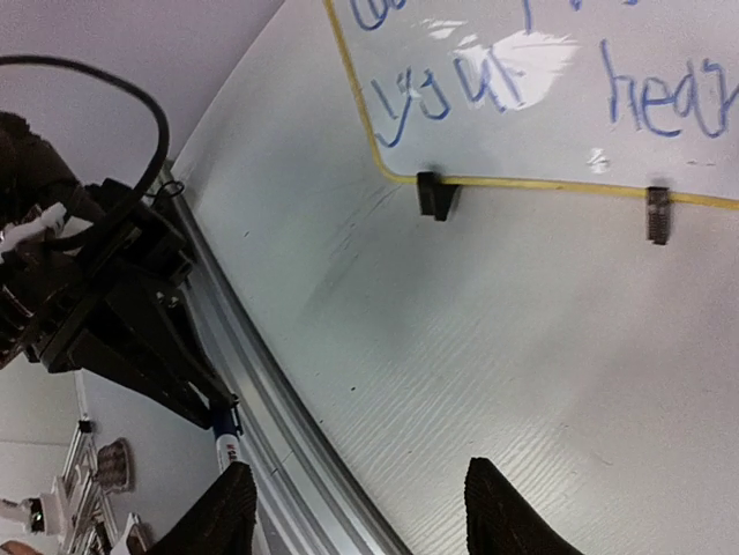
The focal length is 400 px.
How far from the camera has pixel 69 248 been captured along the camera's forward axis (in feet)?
0.480

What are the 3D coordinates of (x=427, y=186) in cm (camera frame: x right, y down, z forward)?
(4.6, -6.3, 26.6)

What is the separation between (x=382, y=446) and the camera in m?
0.283

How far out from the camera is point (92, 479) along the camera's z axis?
56.9cm

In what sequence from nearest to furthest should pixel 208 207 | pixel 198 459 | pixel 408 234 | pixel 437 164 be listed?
pixel 437 164 → pixel 408 234 → pixel 198 459 → pixel 208 207

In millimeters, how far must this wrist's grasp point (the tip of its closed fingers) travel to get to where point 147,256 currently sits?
160

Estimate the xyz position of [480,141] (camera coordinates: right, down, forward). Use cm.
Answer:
(7.6, -8.7, 23.6)

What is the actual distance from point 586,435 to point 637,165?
16.0cm

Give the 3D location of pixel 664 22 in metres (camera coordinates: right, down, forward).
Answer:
(0.147, -0.124, 0.125)

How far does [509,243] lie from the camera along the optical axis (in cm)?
26.0

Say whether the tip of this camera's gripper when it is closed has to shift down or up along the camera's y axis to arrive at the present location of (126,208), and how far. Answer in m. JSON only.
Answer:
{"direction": "up", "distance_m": 0.084}

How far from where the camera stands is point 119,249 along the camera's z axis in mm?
165

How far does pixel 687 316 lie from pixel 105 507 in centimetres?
85.8

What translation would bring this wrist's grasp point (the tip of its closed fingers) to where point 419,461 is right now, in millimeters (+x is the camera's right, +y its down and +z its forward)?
(40, 79, 169)

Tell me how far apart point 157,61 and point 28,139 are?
0.474 m

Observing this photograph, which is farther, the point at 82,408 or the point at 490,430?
the point at 82,408

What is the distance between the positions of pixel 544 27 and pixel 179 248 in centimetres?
23.1

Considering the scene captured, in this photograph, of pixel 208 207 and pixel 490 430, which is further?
pixel 208 207

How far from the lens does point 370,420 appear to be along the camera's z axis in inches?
11.62

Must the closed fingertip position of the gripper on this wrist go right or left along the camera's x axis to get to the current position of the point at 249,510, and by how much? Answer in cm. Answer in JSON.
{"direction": "left", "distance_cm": 3.1}

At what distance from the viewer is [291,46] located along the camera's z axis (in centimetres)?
50.4

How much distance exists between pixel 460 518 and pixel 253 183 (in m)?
0.415

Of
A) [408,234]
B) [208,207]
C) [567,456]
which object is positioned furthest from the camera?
[208,207]

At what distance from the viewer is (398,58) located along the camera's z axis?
228 millimetres

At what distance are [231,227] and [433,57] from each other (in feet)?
1.103

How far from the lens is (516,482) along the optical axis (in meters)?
0.219

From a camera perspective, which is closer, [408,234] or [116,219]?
[116,219]
